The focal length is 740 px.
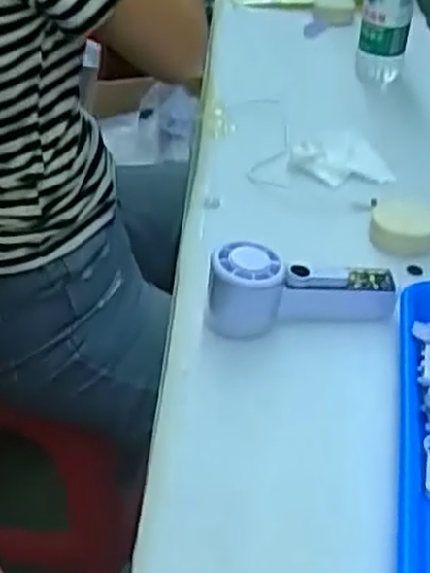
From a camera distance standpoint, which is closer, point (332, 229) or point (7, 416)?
point (332, 229)

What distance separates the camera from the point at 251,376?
55.6 centimetres

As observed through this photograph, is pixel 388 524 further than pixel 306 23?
No

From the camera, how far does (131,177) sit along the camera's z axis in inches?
44.88

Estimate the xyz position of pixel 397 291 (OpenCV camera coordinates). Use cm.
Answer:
(14.9, 0.5, 59.4)

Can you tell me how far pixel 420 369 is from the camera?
528 mm

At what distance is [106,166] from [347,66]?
0.452 m

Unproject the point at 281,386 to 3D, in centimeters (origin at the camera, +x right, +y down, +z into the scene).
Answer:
(4.9, 7.4, 54.3)

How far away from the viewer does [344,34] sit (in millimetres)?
1157

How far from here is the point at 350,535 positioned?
1.422 ft

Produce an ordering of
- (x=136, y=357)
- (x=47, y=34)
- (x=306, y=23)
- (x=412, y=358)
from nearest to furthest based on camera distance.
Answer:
(x=412, y=358), (x=47, y=34), (x=136, y=357), (x=306, y=23)

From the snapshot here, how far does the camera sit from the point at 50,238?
0.811 m

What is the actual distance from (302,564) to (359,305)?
24.1 centimetres

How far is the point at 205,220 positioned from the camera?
74.6 centimetres

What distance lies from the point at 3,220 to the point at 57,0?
0.224 m

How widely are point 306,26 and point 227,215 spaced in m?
0.541

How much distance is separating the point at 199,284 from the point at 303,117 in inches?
23.94

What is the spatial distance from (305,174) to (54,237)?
0.276 meters

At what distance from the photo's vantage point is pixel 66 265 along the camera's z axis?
83.3 cm

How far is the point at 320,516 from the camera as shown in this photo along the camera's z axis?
448 millimetres

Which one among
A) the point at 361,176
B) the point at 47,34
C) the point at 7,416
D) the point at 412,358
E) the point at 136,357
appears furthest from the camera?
the point at 7,416

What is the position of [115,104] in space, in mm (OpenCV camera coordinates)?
(-236, -431, 1859)
